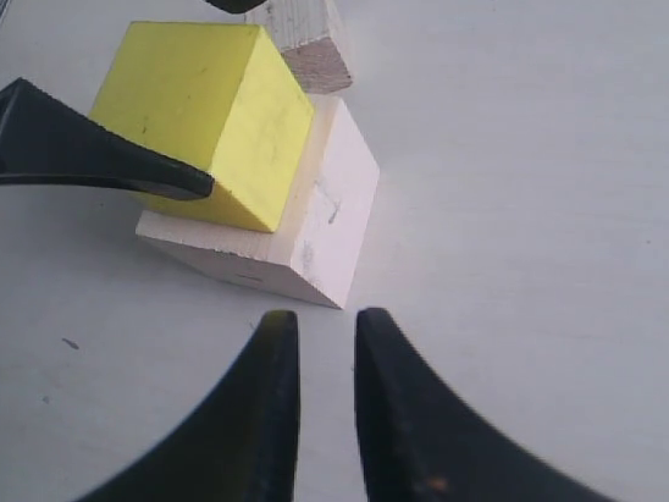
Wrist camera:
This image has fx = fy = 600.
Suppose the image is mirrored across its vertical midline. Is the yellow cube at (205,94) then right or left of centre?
right
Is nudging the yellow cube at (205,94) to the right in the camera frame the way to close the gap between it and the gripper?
yes
